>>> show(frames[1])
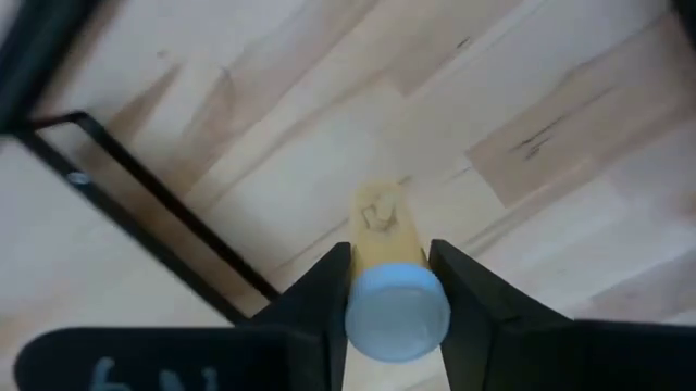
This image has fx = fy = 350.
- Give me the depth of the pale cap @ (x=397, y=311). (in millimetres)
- 78 millimeters
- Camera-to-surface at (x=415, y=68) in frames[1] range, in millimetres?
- 177 millimeters
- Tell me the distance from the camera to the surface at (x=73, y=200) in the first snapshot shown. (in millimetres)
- 184 millimeters
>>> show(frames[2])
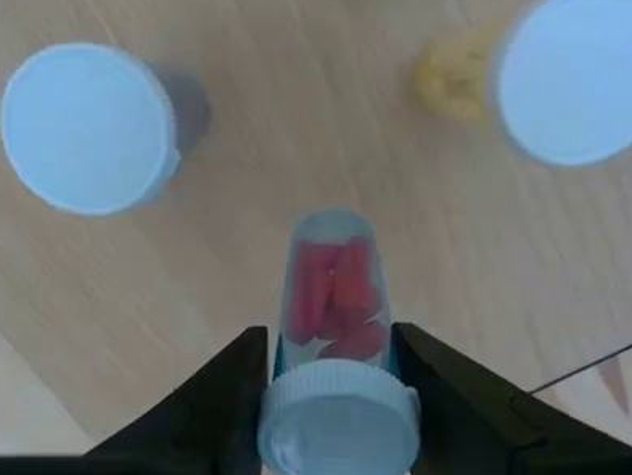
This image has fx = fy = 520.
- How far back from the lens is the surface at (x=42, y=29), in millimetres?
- 129 millimeters
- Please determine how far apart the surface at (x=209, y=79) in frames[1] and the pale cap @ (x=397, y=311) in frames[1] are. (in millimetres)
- 168 millimeters
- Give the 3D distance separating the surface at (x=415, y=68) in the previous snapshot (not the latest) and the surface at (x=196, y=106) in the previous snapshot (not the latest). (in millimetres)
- 123 millimeters
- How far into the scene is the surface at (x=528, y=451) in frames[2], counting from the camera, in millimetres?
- 59 millimeters
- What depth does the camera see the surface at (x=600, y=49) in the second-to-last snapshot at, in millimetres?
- 164 millimeters
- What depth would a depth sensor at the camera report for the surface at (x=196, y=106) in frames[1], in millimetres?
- 199 millimeters
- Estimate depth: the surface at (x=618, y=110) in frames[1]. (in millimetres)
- 175 millimeters
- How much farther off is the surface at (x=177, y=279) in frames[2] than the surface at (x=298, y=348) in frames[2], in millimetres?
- 54 millimeters
